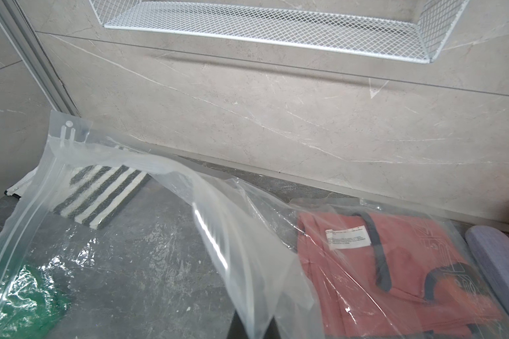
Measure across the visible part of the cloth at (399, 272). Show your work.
Actual span ≈ 19.3 cm
Edge pixels: (399, 215), (399, 334)
Span in pixels = 334 − 215 = 119 px
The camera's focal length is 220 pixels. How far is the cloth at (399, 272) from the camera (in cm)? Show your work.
Distance = focal length × actual span ÷ span in pixels = 220 × 19.3 ÷ 119 = 35.7 cm
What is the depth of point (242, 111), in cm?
46.8
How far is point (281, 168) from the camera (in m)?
0.54
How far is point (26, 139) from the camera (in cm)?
54.8
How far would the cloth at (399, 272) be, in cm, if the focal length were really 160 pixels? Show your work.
Distance = focal length × actual span ÷ span in pixels = 160 × 19.3 ÷ 119 = 25.9 cm
